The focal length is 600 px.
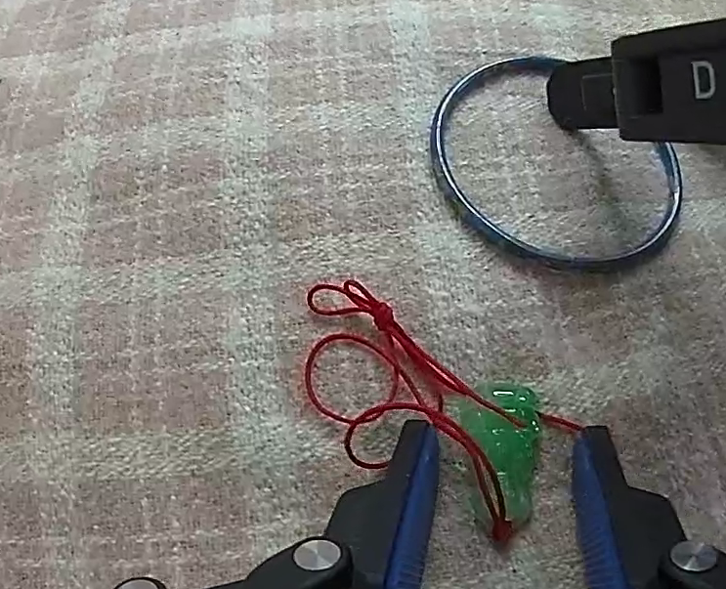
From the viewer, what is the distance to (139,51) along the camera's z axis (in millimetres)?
163

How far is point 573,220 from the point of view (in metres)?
0.140

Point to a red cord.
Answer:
[355, 347]

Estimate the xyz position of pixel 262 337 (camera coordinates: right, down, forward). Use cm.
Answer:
(-2.2, 0.9, 12.8)

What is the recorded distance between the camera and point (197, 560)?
4.31 inches

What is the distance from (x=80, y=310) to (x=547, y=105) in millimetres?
131

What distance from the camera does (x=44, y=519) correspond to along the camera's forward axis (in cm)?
11.1

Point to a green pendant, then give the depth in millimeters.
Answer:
(503,445), 117 millimeters

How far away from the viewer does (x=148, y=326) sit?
0.424 feet

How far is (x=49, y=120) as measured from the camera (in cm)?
15.3

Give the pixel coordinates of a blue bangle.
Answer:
[494, 231]

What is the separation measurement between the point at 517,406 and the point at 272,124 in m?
0.092

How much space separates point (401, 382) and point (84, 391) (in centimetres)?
7.0

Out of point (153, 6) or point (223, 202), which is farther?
point (153, 6)

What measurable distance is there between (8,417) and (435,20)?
6.23 inches

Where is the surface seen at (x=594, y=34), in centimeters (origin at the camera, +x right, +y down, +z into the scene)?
(7.1, -8.4, 17.0)

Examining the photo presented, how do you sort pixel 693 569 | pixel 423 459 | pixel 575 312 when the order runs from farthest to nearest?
1. pixel 575 312
2. pixel 423 459
3. pixel 693 569

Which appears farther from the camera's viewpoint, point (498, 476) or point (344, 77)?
point (344, 77)

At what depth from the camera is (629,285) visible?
133mm

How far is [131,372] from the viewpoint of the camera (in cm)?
12.5
